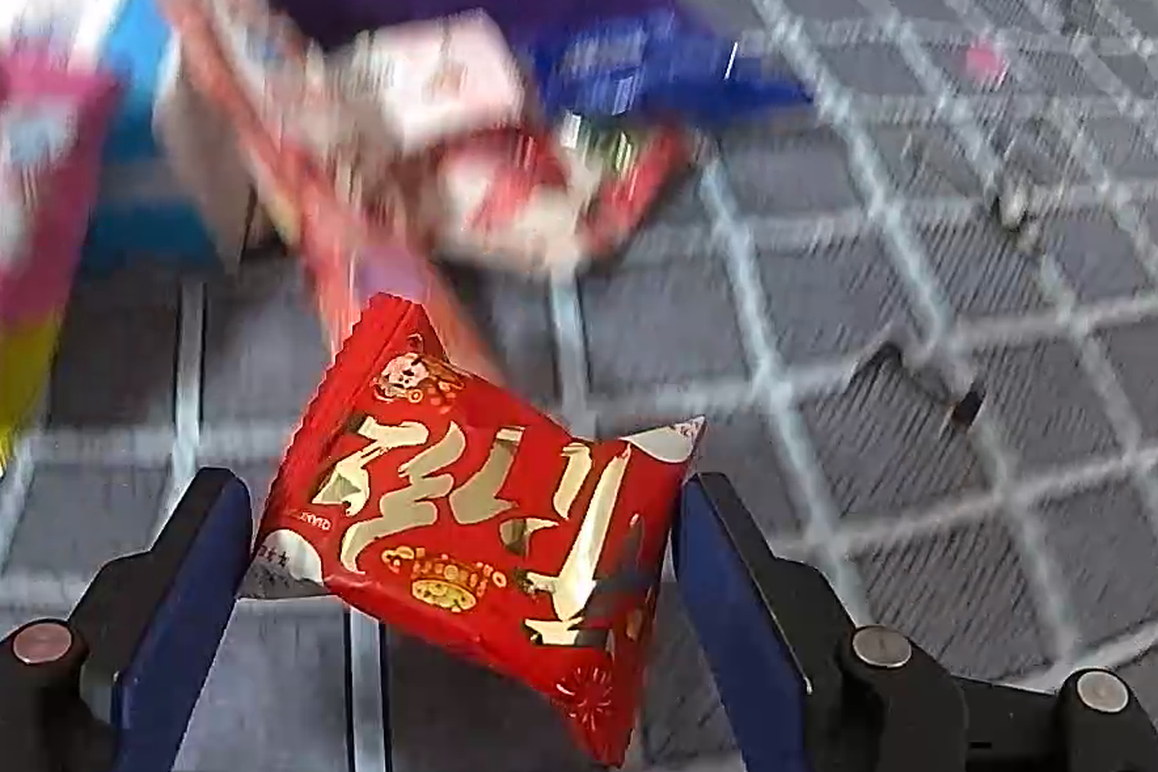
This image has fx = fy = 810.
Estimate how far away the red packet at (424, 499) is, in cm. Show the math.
Physical span ≈ 5.6 cm
Edge pixels: (289, 444), (657, 593)
Span in pixels = √((657 - 289)² + (593 - 444)²) = 397 px
Depth = focal length · physical span / span in pixels = 810 · 5.6 / 397 = 11.4 cm
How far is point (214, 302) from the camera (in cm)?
18.6
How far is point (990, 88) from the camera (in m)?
0.21
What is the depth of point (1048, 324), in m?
0.16
